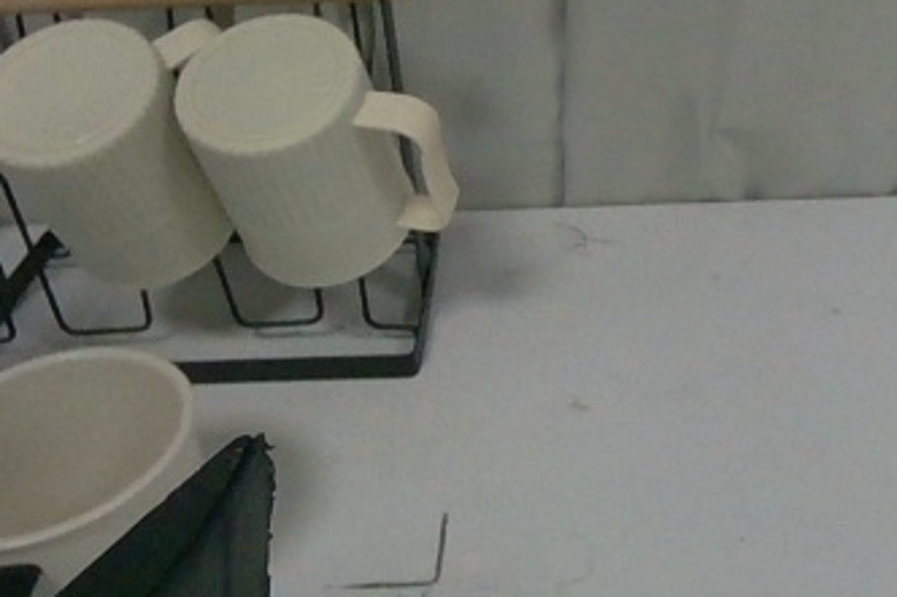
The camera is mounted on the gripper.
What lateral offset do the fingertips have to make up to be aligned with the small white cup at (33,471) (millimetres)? left by 210
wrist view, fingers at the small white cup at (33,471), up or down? down
